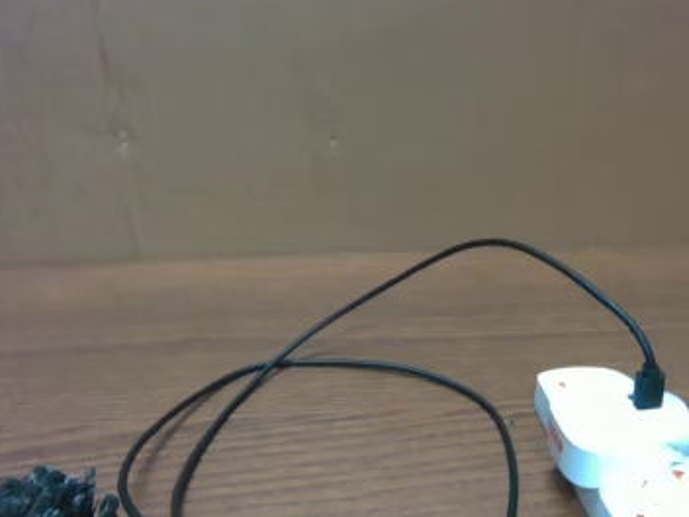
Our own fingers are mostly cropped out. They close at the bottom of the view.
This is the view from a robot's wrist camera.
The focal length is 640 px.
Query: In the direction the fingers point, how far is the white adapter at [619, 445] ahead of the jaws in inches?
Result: Looking down the gripper's axis, the fingertips are behind the white adapter by 6.8 inches.
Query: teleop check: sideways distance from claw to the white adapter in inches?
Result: Measured sideways from the fingers, the position of the white adapter is 4.1 inches to the right.
